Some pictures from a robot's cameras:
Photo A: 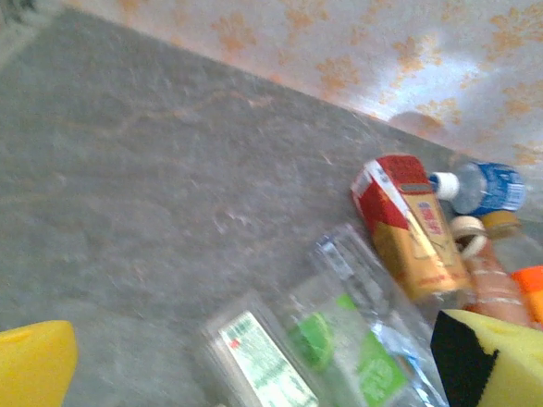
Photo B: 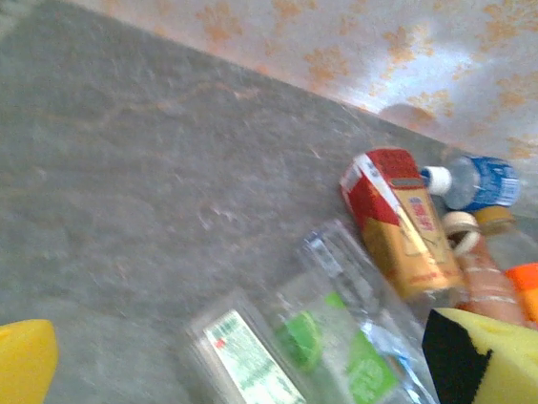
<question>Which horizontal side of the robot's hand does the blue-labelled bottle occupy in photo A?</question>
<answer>right</answer>
